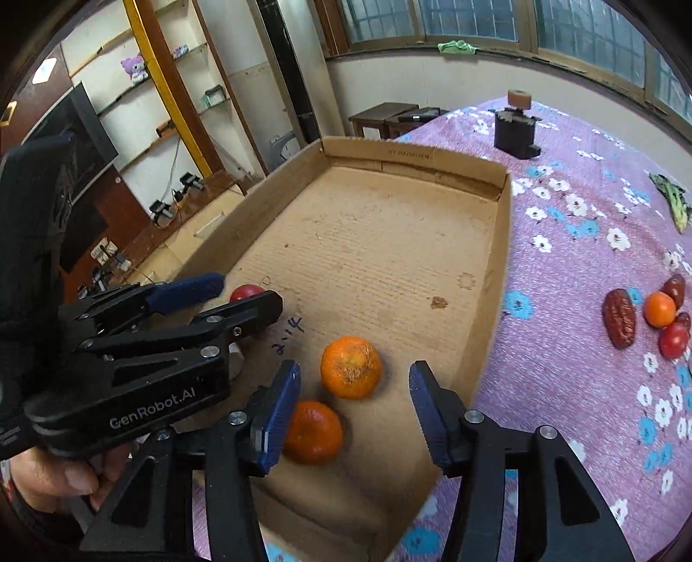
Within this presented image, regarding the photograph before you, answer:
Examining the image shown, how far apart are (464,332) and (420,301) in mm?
35

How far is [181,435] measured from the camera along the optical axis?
67mm

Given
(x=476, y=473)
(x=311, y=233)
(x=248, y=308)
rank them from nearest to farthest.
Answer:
(x=476, y=473)
(x=248, y=308)
(x=311, y=233)

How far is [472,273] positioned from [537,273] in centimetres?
5.6

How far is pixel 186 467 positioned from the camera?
0.197 feet

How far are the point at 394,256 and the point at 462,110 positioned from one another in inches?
15.70

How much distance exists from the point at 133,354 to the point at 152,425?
3.2cm

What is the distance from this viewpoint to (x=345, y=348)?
13.0 cm

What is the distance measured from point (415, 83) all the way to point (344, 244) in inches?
61.88

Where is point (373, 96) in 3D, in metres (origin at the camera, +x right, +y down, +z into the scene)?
(0.139, -1.364, 1.425)

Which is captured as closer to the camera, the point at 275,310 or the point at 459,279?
the point at 275,310

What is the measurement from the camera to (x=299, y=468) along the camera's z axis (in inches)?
4.80

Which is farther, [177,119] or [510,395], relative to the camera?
[177,119]

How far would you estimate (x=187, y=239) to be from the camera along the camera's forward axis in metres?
1.37

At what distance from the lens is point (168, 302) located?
0.467ft

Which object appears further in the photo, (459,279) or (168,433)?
(459,279)

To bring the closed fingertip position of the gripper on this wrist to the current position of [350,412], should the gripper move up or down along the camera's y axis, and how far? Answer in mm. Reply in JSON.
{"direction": "down", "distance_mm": 26}

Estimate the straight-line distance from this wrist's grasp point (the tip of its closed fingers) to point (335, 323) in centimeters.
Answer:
4.6

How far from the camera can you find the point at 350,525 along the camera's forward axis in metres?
0.10

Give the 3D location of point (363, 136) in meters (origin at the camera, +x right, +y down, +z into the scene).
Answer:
(0.062, -0.949, 1.360)

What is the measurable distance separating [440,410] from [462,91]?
1544 millimetres

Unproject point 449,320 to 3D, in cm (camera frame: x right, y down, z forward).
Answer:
(6.1, 1.5, 16.0)

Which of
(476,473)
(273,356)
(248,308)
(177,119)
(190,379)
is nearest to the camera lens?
(476,473)

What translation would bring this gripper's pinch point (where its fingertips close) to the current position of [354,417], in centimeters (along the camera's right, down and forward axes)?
(0.0, 2.8, 0.6)

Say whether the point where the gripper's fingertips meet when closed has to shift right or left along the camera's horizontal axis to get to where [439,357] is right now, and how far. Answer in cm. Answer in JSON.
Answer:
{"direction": "right", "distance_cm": 5.0}

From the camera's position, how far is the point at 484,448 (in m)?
0.06

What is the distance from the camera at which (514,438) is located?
0.07 meters
